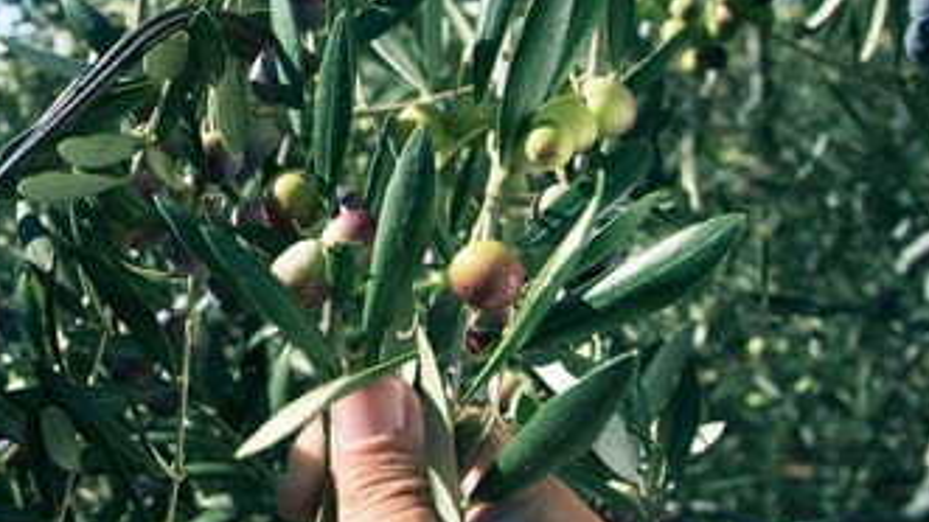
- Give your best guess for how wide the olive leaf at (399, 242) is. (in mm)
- The olive leaf at (399, 242): about 11 mm.
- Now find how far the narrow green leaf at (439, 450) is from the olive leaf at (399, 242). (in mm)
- Straight line: 46 mm.
